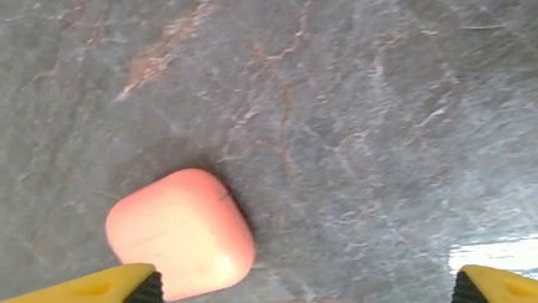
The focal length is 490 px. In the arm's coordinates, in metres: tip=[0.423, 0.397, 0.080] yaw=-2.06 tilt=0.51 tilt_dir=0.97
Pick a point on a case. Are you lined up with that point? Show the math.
Case: pixel (180, 232)
Going straight down, the gripper lands at: (403, 160)
Error right in the picture ≈ -0.068 m
Error up in the picture ≈ -0.036 m
Picture right, in the arm's axes = (cos(yaw), sin(yaw)) = (cos(-2.06), sin(-2.06)) = (-0.470, -0.883)
Picture up, in the arm's axes = (-sin(yaw), cos(yaw)) = (0.883, -0.470)
Move = error right * picture right + error up * picture up = -0.068 * (-0.470, -0.883) + (-0.036) * (0.883, -0.470) = (0.000, 0.077) m
New position = tip + move = (0.423, 0.397) + (0.000, 0.077) = (0.423, 0.474) m
Distance to move = sqrt(0.000^2 + 0.077^2) = 0.077 m
Lined up (within 0.02 m)? 0.077 >= 0.02, so no
